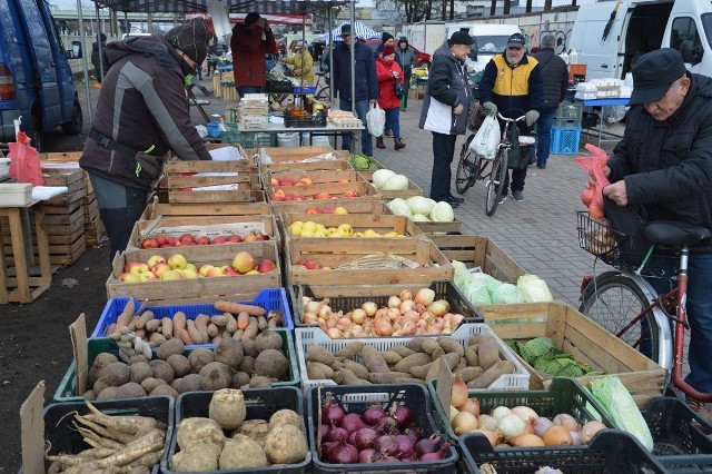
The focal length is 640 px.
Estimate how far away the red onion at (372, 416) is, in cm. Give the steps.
Edge pixels: (380, 406), (365, 423)
Physical size ≈ 9.4 cm
Size in pixels = √((380 − 365)² + (423 − 406)²) = 23 px
Depth = focal length × physical size / size in pixels = 640 × 9.4 / 23 = 261.6 cm
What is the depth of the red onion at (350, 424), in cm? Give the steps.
Edge pixels: (340, 426), (359, 415)
Physical size ≈ 8.8 cm
Size in pixels = √((359 − 340)² + (426 − 415)²) = 22 px
Depth = focal length × physical size / size in pixels = 640 × 8.8 / 22 = 256.0 cm
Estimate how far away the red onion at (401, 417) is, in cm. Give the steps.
Edge pixels: (399, 404), (399, 428)
Physical size ≈ 9.9 cm
Size in pixels = 428 − 404 = 24 px
Depth = focal length × physical size / size in pixels = 640 × 9.9 / 24 = 264.0 cm
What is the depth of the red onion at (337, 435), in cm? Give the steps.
Edge pixels: (327, 434), (349, 434)
Physical size ≈ 8.4 cm
Size in pixels = 349 − 327 = 22 px
Depth = focal length × physical size / size in pixels = 640 × 8.4 / 22 = 244.4 cm
